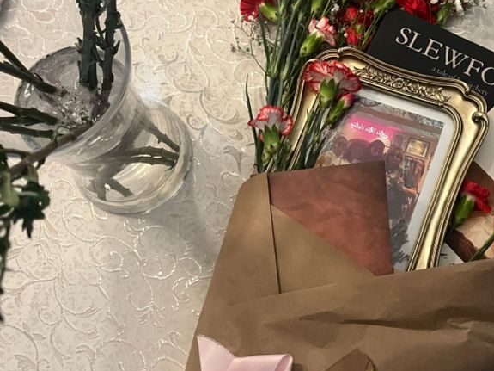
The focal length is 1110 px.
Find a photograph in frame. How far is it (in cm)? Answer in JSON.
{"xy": [405, 146], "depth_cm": 87.8}
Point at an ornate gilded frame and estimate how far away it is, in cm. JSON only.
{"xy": [429, 96], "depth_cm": 88.4}
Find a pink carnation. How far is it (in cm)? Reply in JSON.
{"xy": [331, 74], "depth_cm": 85.0}
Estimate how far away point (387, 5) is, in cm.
92.4
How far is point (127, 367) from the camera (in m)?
0.85
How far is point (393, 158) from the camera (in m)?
0.88
